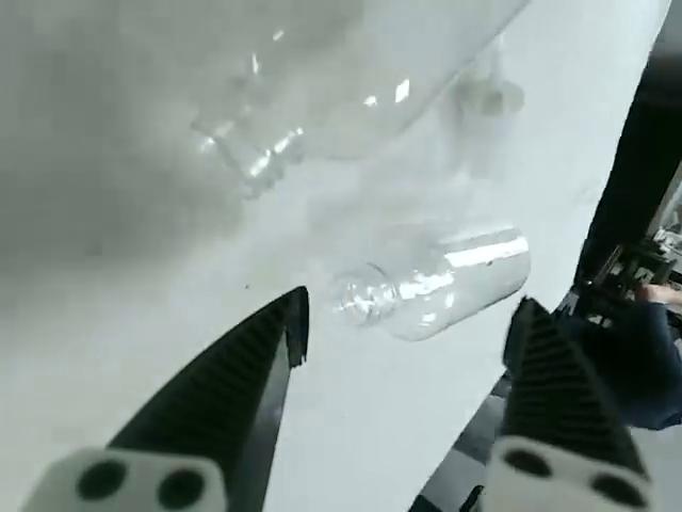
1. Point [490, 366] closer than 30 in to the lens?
Yes.
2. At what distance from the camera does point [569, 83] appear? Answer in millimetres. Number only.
290
